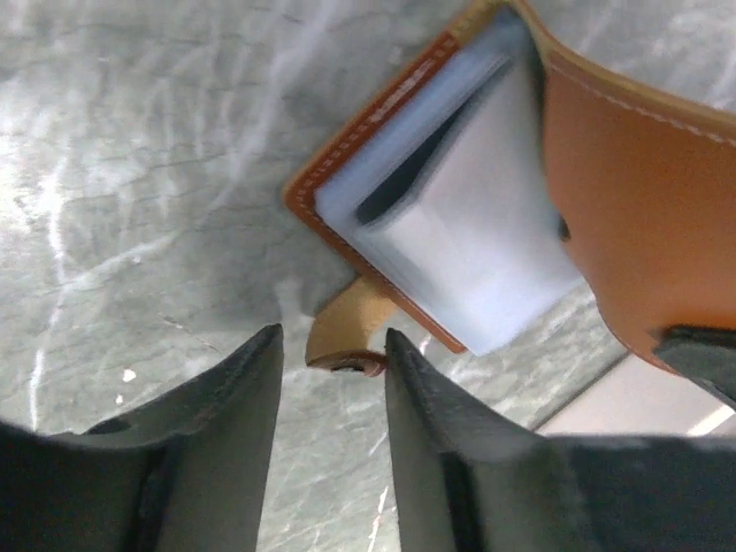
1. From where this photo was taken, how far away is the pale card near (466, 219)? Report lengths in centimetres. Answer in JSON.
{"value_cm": 13.7}
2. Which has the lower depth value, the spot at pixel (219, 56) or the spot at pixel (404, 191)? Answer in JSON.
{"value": "spot at pixel (219, 56)"}
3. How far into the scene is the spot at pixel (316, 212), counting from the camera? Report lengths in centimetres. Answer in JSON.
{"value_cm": 13.4}
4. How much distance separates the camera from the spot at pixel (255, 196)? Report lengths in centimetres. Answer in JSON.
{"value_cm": 12.6}
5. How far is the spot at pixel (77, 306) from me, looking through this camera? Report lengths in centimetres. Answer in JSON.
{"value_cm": 12.6}
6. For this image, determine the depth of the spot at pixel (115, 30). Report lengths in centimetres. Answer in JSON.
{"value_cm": 9.5}
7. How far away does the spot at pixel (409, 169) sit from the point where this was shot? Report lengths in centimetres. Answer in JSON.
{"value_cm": 12.8}
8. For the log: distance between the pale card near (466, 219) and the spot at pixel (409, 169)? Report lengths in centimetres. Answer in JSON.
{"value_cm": 2.2}
